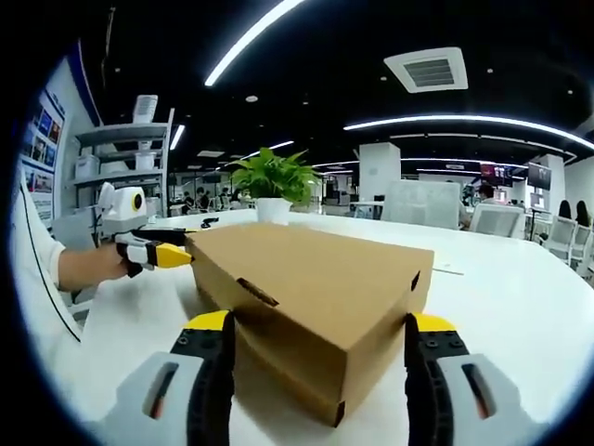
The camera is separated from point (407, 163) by 522.1 cm.
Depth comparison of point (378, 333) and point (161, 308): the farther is point (161, 308).
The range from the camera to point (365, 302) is 8.8 cm.
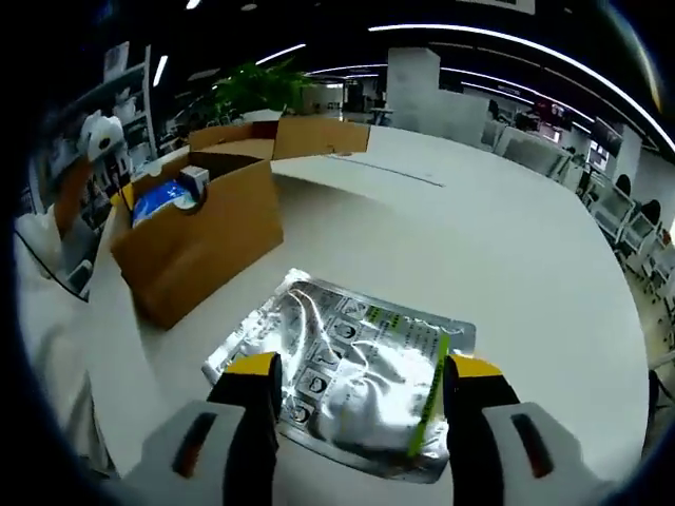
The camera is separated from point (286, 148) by 17.5 cm.
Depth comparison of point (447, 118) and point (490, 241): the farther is point (447, 118).
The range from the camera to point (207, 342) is 13.2 cm.
